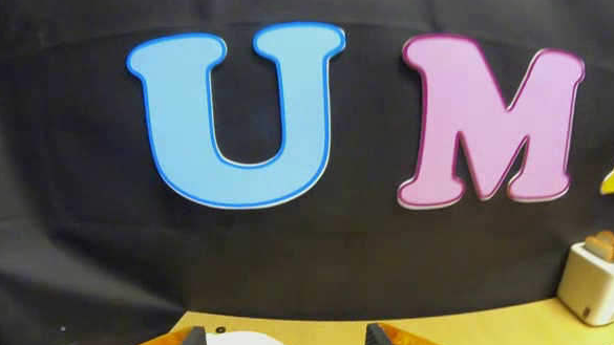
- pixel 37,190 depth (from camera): 524 millimetres
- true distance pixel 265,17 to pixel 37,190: 577 millimetres
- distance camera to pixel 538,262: 574 millimetres
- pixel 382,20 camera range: 430 millimetres
